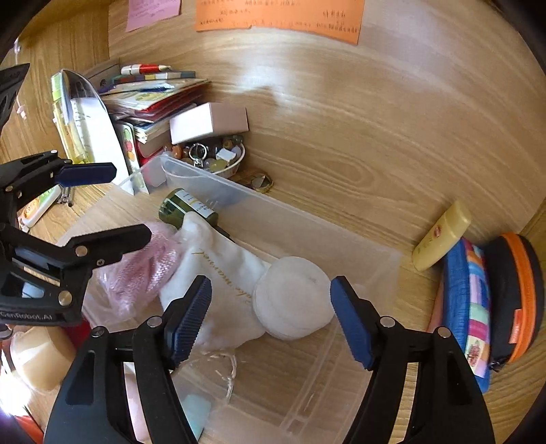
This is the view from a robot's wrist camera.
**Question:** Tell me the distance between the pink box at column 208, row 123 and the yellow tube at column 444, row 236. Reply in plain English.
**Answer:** 28.6 centimetres or so.

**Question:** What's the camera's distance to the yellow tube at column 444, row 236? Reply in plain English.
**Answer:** Close to 17.7 centimetres.

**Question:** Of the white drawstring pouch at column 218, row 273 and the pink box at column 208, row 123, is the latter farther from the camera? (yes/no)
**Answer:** yes

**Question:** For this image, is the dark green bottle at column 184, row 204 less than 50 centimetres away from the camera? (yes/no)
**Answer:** yes

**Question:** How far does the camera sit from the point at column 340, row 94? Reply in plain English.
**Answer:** Approximately 18.2 centimetres.

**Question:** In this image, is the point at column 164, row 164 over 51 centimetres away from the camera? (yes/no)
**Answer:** no

